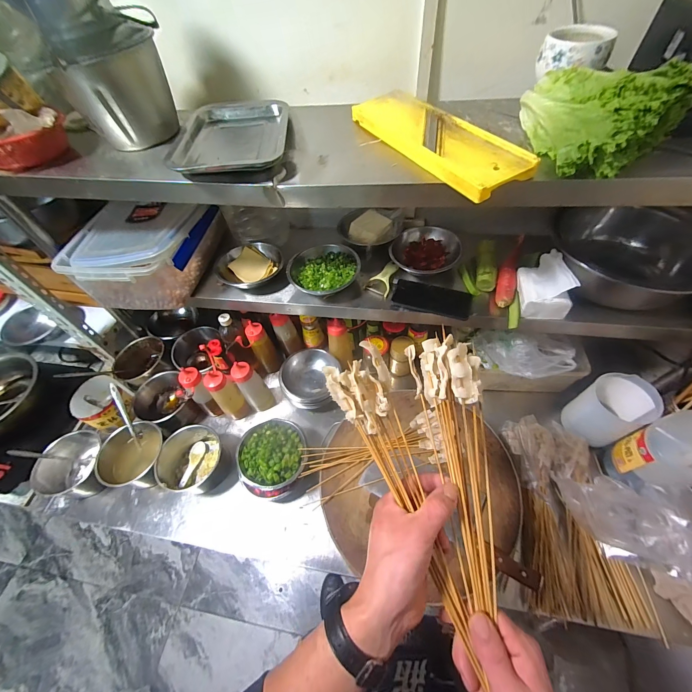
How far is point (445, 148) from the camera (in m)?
0.473
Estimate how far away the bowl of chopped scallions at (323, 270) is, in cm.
70.9
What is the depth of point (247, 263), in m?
0.730
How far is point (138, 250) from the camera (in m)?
0.650
